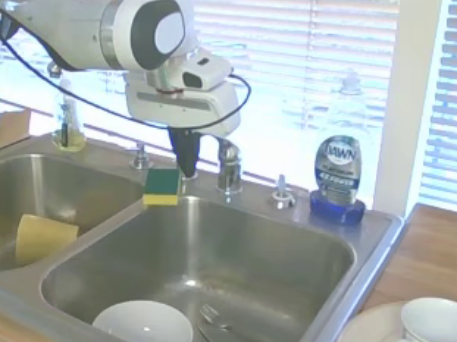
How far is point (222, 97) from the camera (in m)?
0.805
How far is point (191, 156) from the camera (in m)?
0.912
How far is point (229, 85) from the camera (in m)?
0.820
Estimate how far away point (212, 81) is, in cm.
78.9
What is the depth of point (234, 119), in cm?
82.7
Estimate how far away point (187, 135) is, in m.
0.891
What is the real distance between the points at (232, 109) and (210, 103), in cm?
3.4
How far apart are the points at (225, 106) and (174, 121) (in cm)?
10.3
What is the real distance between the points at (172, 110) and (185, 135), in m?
0.046
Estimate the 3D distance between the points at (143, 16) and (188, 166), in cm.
29.5
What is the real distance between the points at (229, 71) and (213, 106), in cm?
5.6
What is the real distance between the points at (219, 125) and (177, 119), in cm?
7.9
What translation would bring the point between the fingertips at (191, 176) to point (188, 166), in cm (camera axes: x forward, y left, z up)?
-2.5, 0.6, 1.6
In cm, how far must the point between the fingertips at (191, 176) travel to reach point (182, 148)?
6.0
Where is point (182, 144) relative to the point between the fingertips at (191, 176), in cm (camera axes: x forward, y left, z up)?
-4.4, 1.6, 5.0
